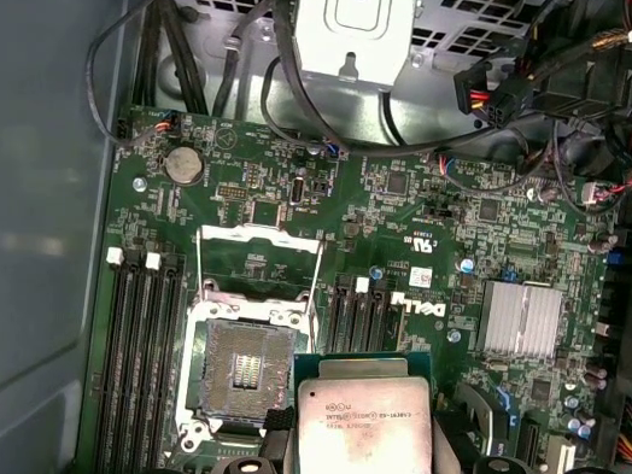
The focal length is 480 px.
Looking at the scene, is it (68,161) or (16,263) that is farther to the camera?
(68,161)

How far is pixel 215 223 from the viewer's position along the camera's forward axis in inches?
10.90

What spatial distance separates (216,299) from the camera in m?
0.276

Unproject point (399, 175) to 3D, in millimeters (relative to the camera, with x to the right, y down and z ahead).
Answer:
(50, -36, 282)

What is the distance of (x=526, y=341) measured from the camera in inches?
11.04

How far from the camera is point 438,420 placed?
5.43 inches

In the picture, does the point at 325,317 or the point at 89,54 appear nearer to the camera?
the point at 89,54

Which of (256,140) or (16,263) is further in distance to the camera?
(256,140)

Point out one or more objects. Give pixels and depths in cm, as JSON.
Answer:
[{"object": "chip", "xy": [363, 448], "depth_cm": 14.4}, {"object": "open socket", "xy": [241, 369], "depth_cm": 27.9}]

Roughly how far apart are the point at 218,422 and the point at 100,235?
127 millimetres

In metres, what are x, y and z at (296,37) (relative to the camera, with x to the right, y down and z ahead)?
(-0.008, -0.081, 0.195)

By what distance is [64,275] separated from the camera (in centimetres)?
23.9

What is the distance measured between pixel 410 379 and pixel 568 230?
0.641 ft

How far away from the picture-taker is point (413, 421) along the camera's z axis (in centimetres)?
14.5

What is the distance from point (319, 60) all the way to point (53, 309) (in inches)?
6.70

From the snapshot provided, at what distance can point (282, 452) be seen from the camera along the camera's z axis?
11.9 cm

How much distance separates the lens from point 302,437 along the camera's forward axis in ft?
0.474

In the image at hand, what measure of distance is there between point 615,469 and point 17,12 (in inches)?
15.24
